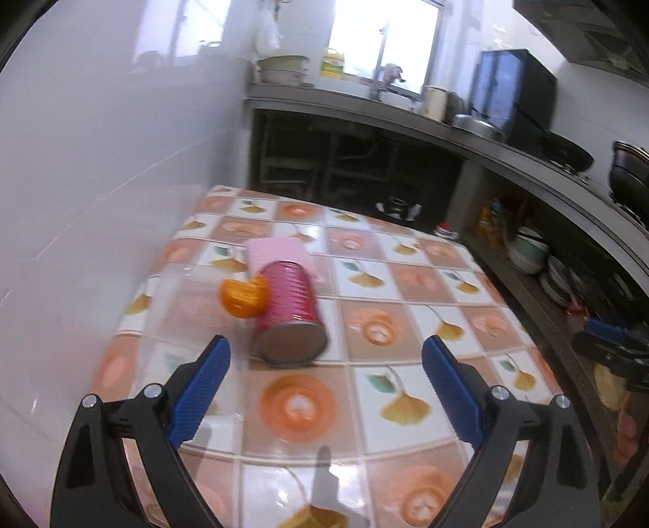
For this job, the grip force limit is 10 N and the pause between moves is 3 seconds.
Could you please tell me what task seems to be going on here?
The gripper seems to be reaching towards a few items on a tiled surface, perhaps to pick one up.
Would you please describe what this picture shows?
A gripper with blue pads faces a pink can, an orange item and a pink object on a patterned tiled surface, with kitchen counters holding cookware behind.
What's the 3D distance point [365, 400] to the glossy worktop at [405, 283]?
Roughly 21.5 centimetres.
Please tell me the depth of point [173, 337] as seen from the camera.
Roughly 21.4 centimetres.
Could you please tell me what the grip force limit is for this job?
10 N
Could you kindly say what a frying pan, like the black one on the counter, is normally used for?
It is normally used for frying food on a stove.
